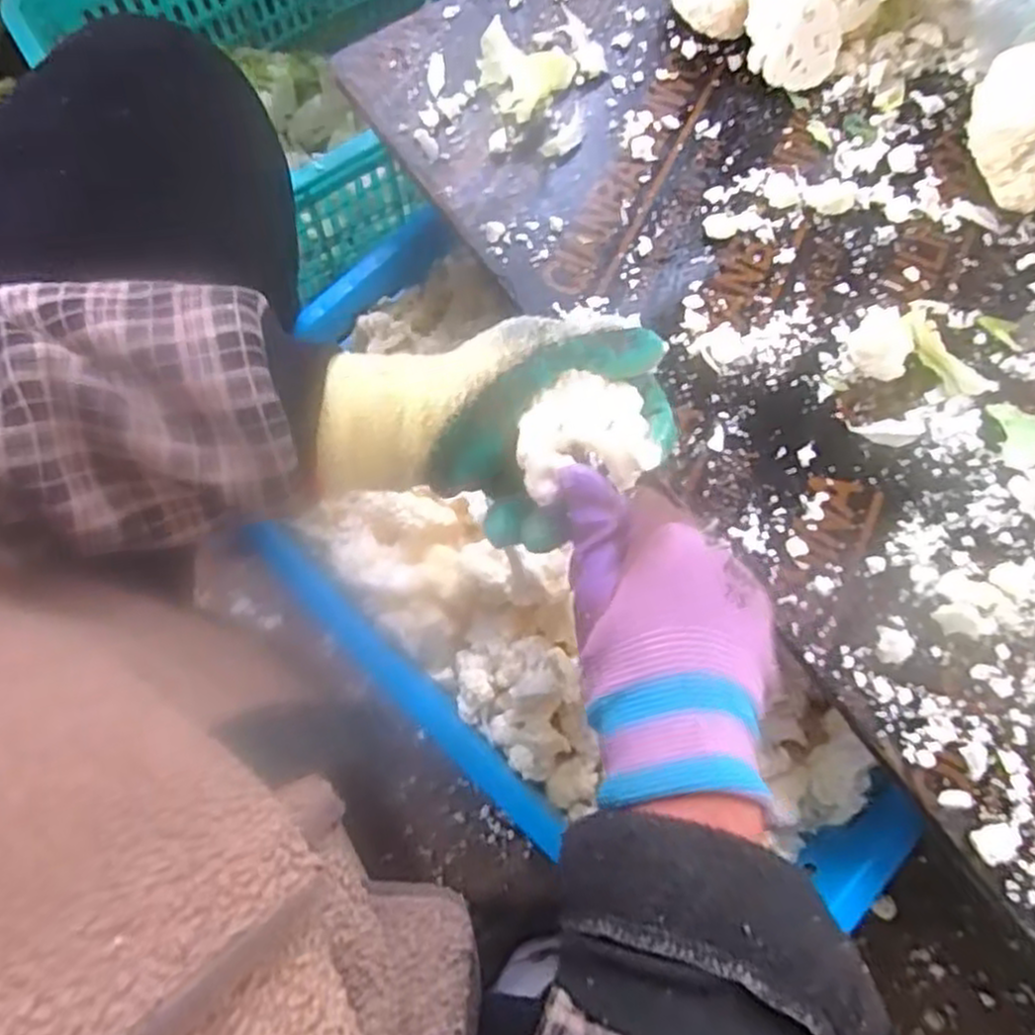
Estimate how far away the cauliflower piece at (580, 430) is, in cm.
35.3
